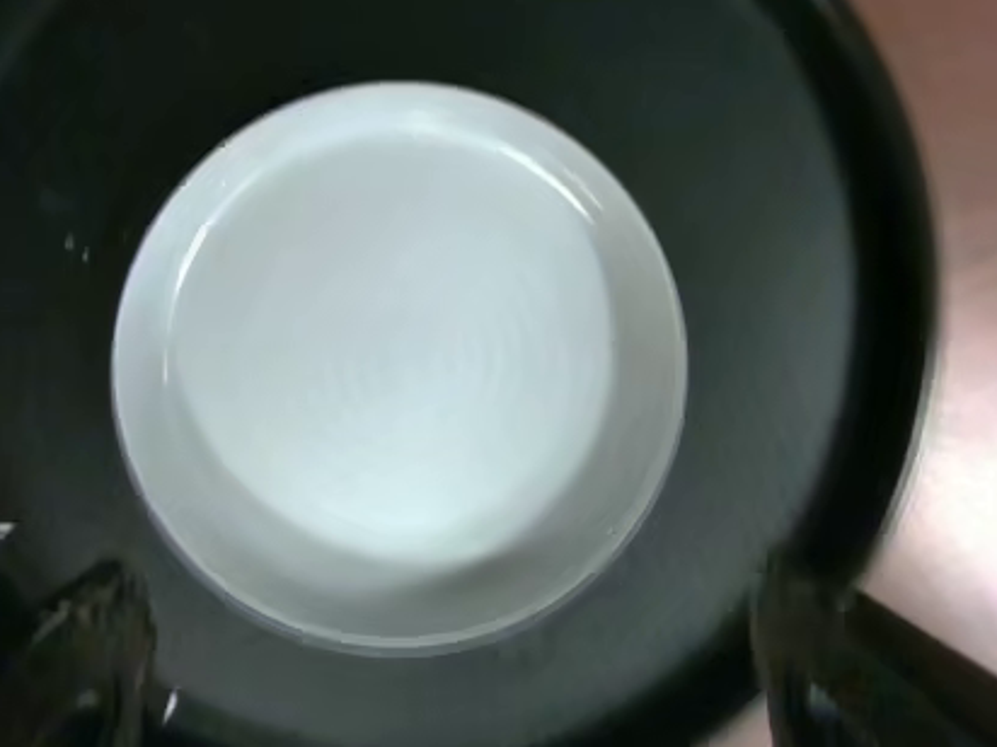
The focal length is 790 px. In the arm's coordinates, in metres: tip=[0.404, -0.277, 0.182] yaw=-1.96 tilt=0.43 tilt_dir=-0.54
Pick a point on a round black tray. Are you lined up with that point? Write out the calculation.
Round black tray: at (773, 168)
Spot straight below the gripper: (420, 393)
Offset right in the image ≈ 0.126 m
Offset up in the image ≈ 0.081 m
Image right, in the arm's axes = (cos(yaw), sin(yaw)) = (cos(-1.96), sin(-1.96)) = (-0.379, -0.925)
Image up, in the arm's axes = (-sin(yaw), cos(yaw)) = (0.925, -0.379)
Move = offset right * image right + offset up * image up = 0.126 * (-0.379, -0.925) + 0.081 * (0.925, -0.379) = (0.027, -0.147) m
Target = tip + move = (0.404, -0.277) + (0.027, -0.147) = (0.431, -0.424) m
Distance to move = sqrt(0.027^2 + (-0.147)^2) = 0.149 m
Lined up (within 0.02 m)? 0.149 >= 0.02, so no
